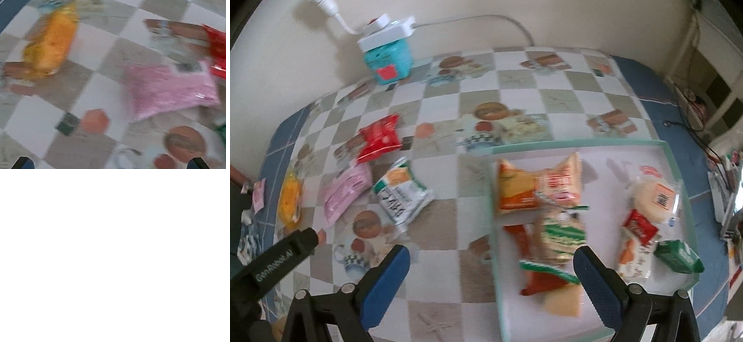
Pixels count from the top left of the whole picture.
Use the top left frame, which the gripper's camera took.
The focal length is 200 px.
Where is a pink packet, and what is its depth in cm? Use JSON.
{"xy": [170, 91], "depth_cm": 19.0}
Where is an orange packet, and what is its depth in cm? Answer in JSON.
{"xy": [53, 45], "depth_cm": 20.8}
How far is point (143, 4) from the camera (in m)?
0.274
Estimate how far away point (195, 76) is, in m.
0.192
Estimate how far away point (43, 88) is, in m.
0.240
